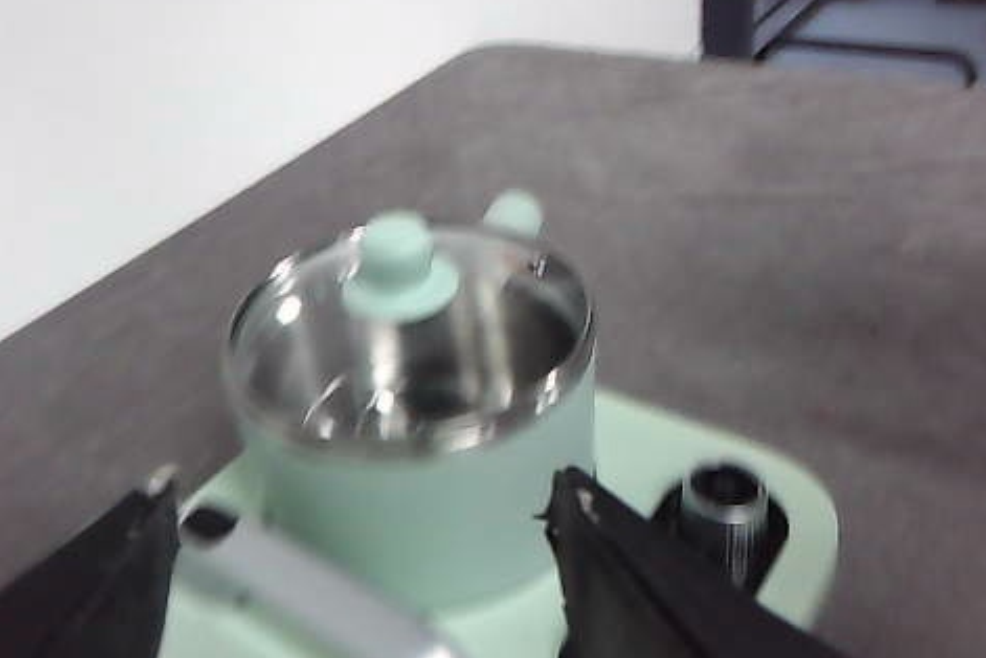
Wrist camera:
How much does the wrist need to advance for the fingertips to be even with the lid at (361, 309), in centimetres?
26.1 centimetres or so.

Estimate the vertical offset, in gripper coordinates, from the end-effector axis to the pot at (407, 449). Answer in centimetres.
The TCP, moving up or down in the end effector's frame to center on the pot at (407, 449), needs to go 11.0 centimetres down.

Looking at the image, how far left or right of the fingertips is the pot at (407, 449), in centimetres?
For the pot at (407, 449): 1.4 centimetres to the right.

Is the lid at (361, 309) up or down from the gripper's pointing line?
To aim directly at the lid at (361, 309), the end effector must shift, in its own frame, down.

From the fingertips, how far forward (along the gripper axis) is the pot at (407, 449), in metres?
0.197 metres along the approach axis.

